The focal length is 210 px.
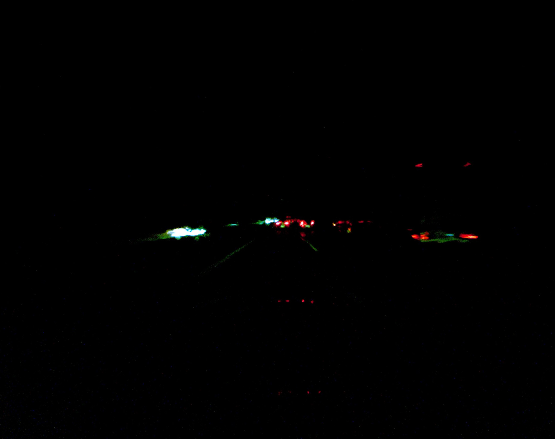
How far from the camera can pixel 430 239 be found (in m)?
8.74

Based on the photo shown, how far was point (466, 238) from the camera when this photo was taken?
8.73m

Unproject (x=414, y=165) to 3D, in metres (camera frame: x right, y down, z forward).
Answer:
(6.26, -2.44, 9.74)

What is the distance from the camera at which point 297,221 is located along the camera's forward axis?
54.3 meters

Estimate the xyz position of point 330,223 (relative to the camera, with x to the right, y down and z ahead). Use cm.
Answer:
(1277, 133, 5445)

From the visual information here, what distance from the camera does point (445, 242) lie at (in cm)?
867

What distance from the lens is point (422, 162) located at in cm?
925

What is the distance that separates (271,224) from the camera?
97.9 ft

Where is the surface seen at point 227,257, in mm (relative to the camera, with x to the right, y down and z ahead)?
(-2234, 1599, 8692)

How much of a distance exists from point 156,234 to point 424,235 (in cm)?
1199

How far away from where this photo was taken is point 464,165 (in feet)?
28.7

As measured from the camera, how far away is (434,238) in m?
8.71

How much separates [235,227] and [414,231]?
13.2m

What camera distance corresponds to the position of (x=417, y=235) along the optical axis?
31.2 feet
